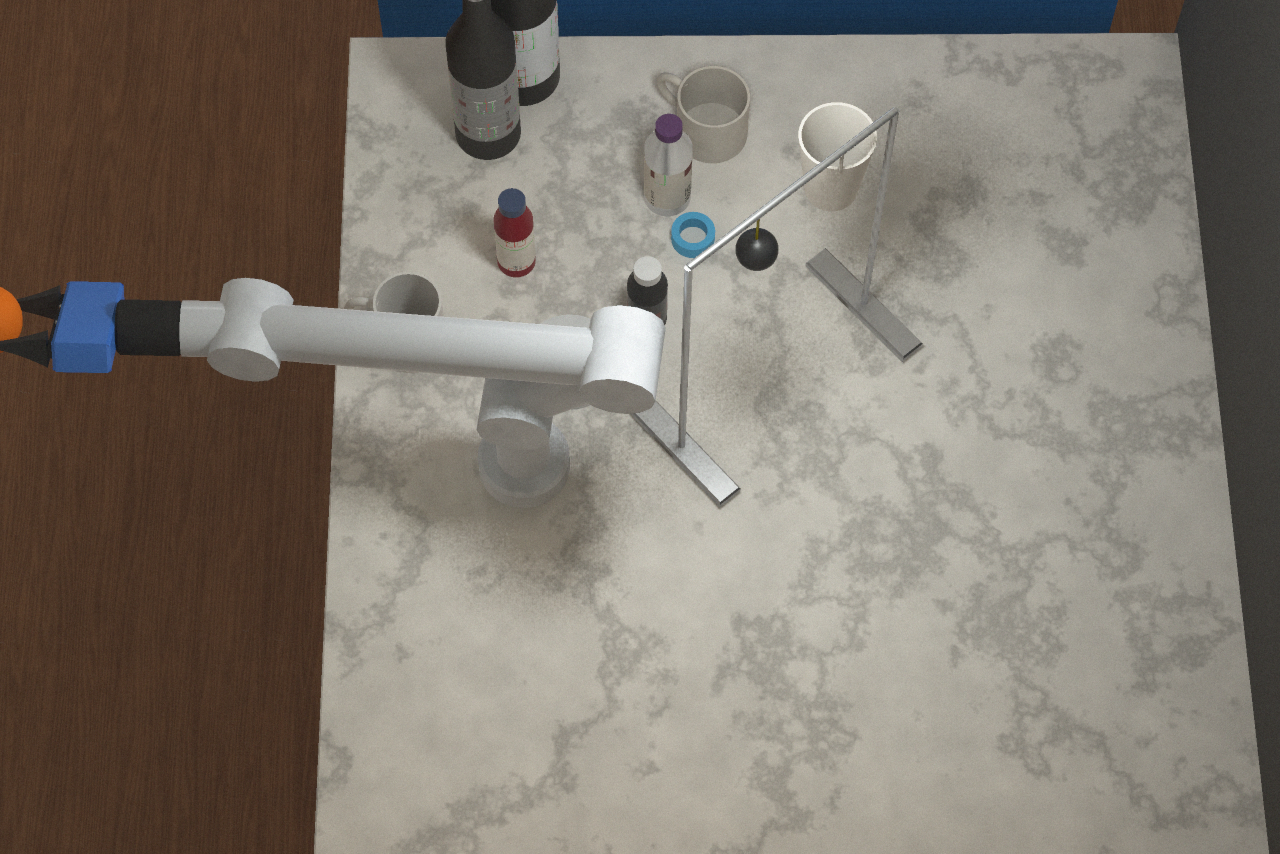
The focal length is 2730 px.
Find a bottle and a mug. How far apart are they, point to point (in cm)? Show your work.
Bottle: pixel (668, 167), depth: about 300.3 cm
Mug: pixel (711, 111), depth: about 315.5 cm
Gap across the image: about 9.4 cm
Depth gap = 315.5 - 300.3 = 15.2 cm
Straight-line distance = sqrt(gap across the image^2 + depth gap^2) = sqrt(9.4^2 + 15.2^2) = 17.9 cm
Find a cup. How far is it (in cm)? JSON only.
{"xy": [823, 142], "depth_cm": 277.3}
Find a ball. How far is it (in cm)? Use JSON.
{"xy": [757, 249], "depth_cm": 266.9}
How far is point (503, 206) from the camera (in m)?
2.95
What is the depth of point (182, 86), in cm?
413.9
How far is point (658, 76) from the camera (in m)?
3.12
